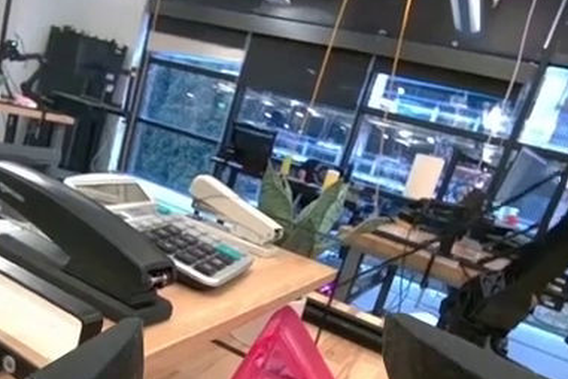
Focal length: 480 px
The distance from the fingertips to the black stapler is twenty-one centimetres.
